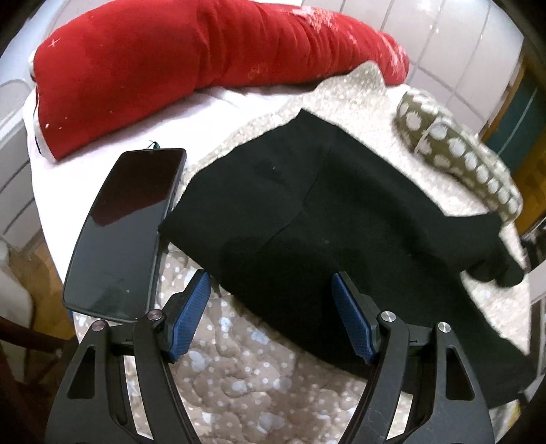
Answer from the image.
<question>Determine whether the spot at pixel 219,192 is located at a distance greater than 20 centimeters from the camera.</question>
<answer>no</answer>
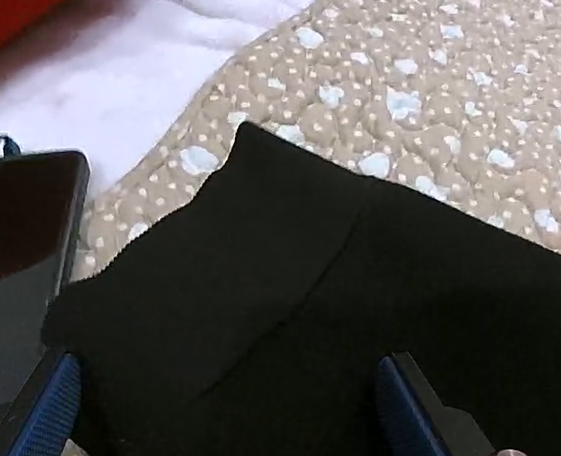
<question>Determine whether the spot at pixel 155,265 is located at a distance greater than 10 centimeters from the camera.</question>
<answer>yes</answer>
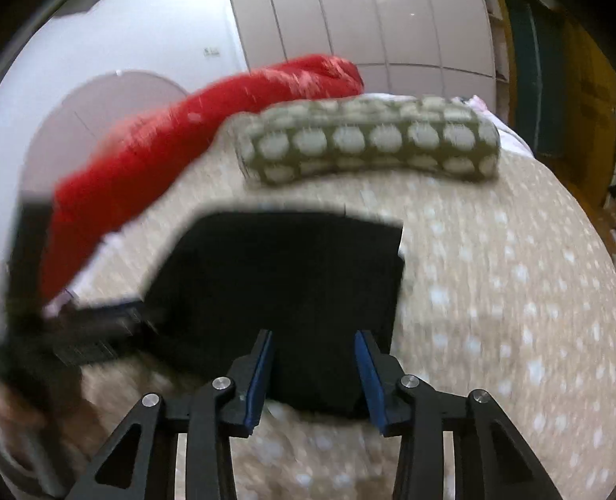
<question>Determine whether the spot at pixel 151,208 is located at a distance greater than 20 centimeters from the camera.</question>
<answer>yes</answer>
